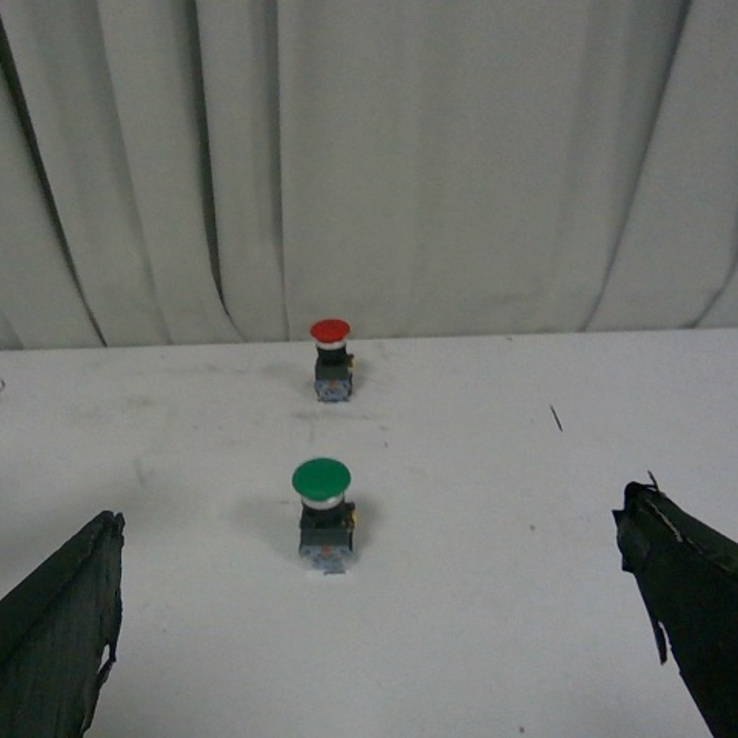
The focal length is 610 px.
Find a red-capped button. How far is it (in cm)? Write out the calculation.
Pixel: (329, 331)
Opposite edges: (311, 331), (349, 331)
Size in pixels = 349 - 311 = 38 px
Real size ~ 3.7 cm
Depth = focal length * real size / size in pixels = 610 * 3.7 / 38 = 59.4 cm
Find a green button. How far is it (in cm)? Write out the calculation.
Pixel: (322, 480)
Opposite edges: (292, 480), (349, 480)
Size in pixels = 349 - 292 = 57 px
Real size ~ 3.7 cm
Depth = focal length * real size / size in pixels = 610 * 3.7 / 57 = 39.6 cm
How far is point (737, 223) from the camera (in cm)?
59.0
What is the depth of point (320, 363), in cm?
59.5
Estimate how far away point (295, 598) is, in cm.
41.2
